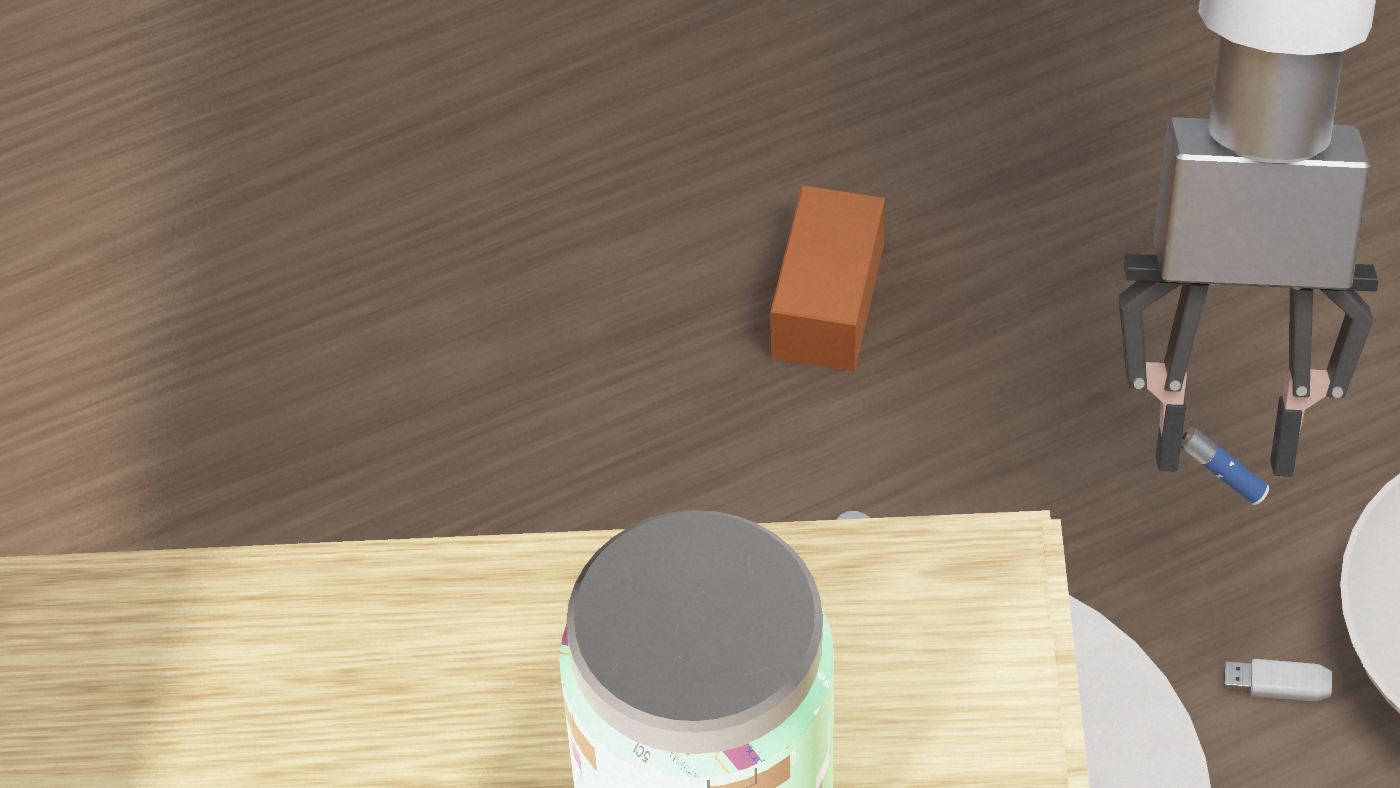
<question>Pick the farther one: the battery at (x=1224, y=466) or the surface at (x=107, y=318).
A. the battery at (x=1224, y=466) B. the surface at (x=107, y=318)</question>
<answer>B</answer>
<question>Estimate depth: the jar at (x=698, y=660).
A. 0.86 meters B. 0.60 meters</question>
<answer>A</answer>
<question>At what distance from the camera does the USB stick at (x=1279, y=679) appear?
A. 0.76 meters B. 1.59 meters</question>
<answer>B</answer>
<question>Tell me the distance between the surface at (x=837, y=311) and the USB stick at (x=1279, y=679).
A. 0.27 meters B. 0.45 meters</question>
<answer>A</answer>
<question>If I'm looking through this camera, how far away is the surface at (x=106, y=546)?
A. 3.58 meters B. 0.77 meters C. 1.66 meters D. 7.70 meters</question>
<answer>C</answer>
